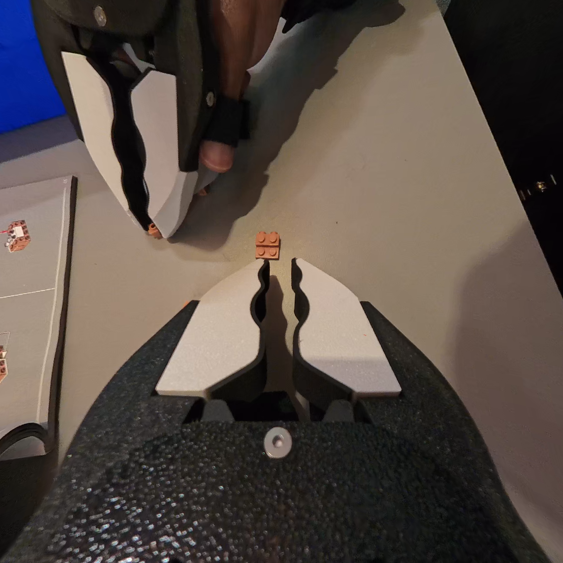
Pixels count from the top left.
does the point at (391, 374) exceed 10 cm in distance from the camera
No.
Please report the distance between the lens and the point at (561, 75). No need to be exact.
14 cm.
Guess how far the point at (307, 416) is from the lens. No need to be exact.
14 cm.
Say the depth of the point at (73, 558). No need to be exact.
4 cm.
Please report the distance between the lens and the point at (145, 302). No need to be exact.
16 cm.
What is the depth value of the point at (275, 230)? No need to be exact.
17 cm.
